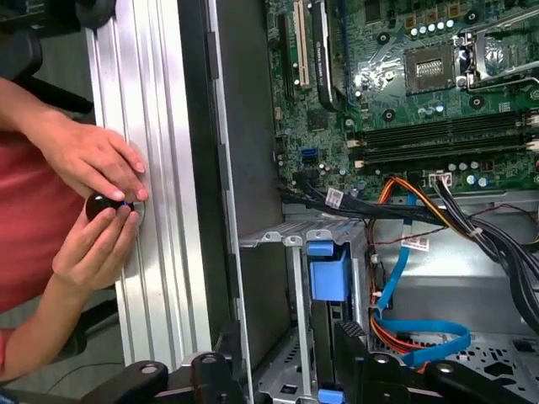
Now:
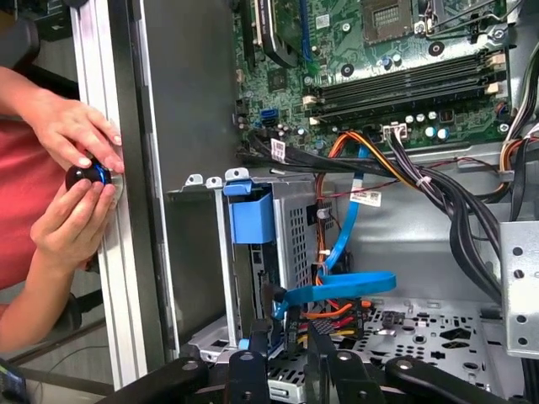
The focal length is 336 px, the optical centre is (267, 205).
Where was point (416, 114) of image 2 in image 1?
[458, 162]
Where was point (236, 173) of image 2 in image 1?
[318, 234]
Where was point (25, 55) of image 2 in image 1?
[26, 69]
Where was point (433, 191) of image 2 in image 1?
[485, 242]
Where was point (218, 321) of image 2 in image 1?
[276, 362]
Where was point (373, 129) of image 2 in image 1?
[418, 175]
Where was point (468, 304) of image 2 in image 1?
[500, 336]
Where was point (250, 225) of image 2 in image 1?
[331, 284]
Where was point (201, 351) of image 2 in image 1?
[274, 399]
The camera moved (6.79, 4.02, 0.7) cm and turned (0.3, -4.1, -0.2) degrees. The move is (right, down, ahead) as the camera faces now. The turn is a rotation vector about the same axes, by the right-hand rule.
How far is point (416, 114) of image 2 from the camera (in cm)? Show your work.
Same point in image 1: (458, 162)
Lens distortion: small
Without the rotation = (458, 162) rotated by (-0.3, 4.1, 0.2) degrees = (491, 163)
Parallax in x = 491 - 416 = 75 px
Pixels from centre = 491 - 267 = 224 px
Depth = (focal length * move right - pixels from centre * move ahead) / parallax = (336 * 6.79 - 224 * 0.7) / 75 = (2281.44 - 156.8) / 75 = 2124.64 / 75 = 28.3 cm
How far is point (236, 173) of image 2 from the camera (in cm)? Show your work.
Same point in image 1: (318, 234)
Lens distortion: small
Without the rotation = (318, 234) rotated by (-0.3, 4.1, 0.2) degrees = (343, 236)
Parallax in x = 343 - 236 = 107 px
Pixels from centre = 343 - 267 = 76 px
Depth = (focal length * move right - pixels from centre * move ahead) / parallax = (336 * 6.79 - 76 * 0.7) / 107 = (2281.44 - 53.2) / 107 = 2228.24 / 107 = 20.8 cm
